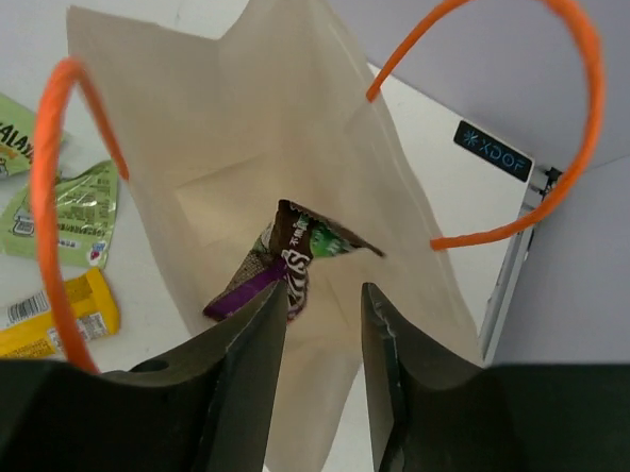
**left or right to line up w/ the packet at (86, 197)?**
Left, that's it.

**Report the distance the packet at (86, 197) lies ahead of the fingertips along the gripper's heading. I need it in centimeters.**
19.2 centimeters ahead.

